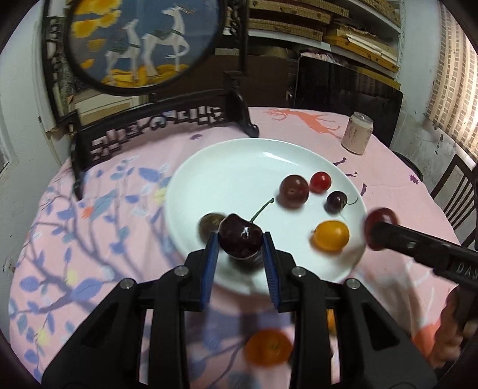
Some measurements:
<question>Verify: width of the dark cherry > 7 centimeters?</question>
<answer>no</answer>
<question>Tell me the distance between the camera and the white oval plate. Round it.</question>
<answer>~29 centimeters</answer>
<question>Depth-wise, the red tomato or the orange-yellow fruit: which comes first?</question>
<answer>the orange-yellow fruit</answer>
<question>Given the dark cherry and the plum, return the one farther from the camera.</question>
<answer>the plum</answer>
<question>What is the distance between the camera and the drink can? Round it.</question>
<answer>~34 centimeters</answer>
